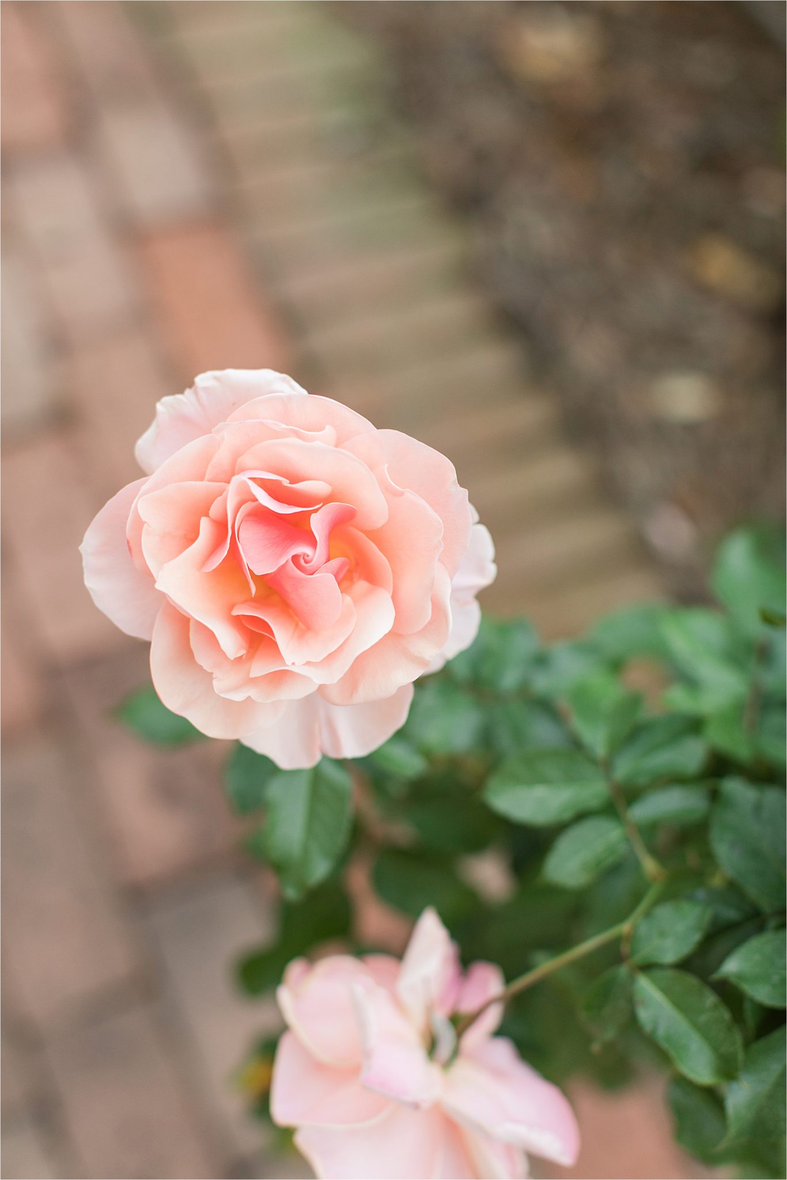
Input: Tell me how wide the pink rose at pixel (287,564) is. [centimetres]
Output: The pink rose at pixel (287,564): about 8.5 centimetres.
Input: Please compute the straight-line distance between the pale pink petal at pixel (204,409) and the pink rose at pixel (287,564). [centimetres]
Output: 4.3 centimetres or so.
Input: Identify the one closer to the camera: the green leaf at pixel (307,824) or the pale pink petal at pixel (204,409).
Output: The pale pink petal is closer to the camera.
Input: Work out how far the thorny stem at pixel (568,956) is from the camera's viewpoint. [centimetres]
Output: Maybe 39.2 centimetres.
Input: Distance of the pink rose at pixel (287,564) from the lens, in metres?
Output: Somewhere near 0.338 metres.
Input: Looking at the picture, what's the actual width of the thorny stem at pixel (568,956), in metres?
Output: It's about 0.003 metres across.
